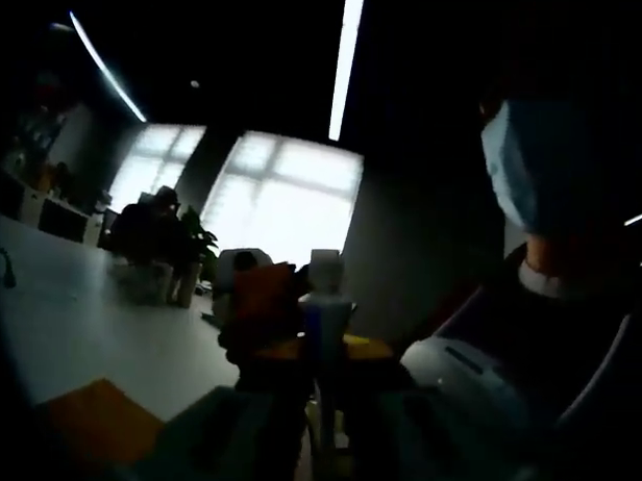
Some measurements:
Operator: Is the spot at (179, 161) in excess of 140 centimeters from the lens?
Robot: yes
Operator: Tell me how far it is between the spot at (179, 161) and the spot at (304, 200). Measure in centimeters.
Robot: Looks like 211.6 centimeters.
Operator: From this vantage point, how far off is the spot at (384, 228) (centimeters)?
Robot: Close to 252.4 centimeters.
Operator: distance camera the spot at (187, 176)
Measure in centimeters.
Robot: Depth: 265.0 centimeters.
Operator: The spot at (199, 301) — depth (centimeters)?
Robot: Depth: 84.4 centimeters.
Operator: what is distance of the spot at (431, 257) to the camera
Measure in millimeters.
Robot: 2347 millimeters.
